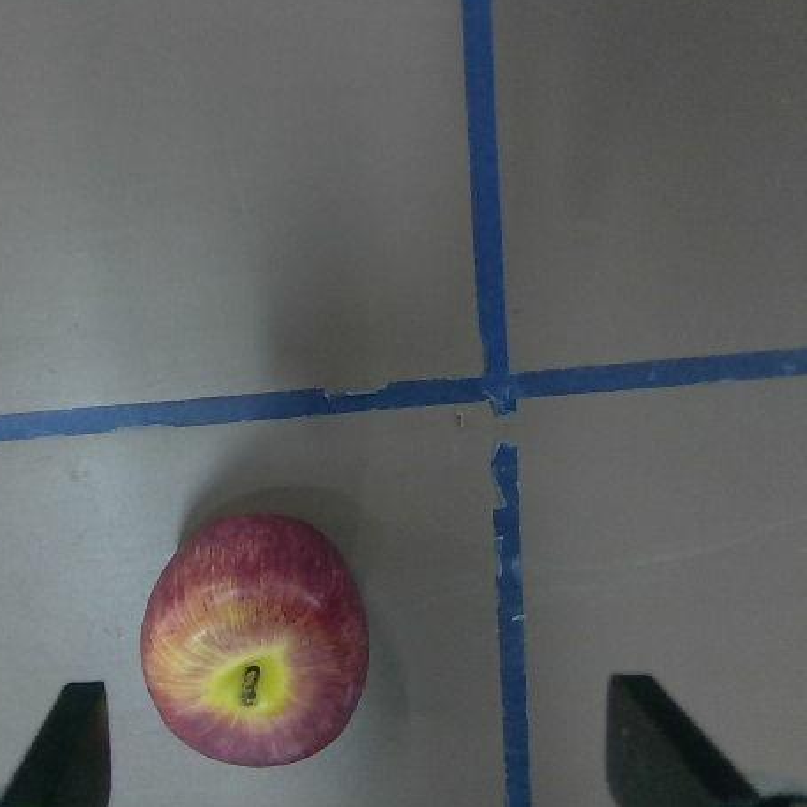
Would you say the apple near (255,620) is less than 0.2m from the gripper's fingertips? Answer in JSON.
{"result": true}
